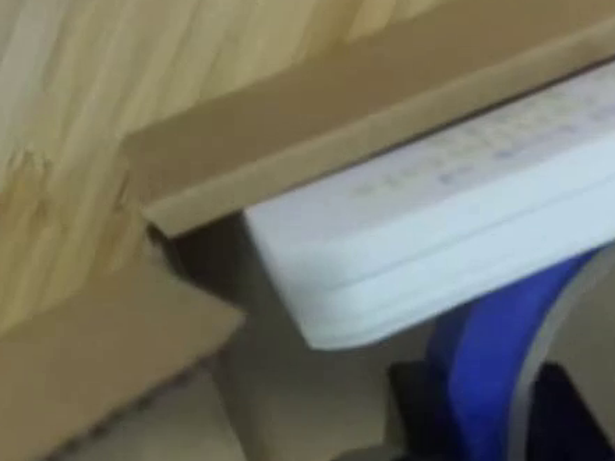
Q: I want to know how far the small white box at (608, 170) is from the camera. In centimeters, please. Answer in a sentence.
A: The camera is 13.6 cm from the small white box at (608, 170).
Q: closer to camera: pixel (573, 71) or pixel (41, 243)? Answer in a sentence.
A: Pixel (573, 71) is closest.
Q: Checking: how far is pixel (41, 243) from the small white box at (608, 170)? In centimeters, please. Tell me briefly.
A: About 12.9 cm apart.
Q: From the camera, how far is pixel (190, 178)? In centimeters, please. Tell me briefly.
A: Estimated at 15.9 cm.
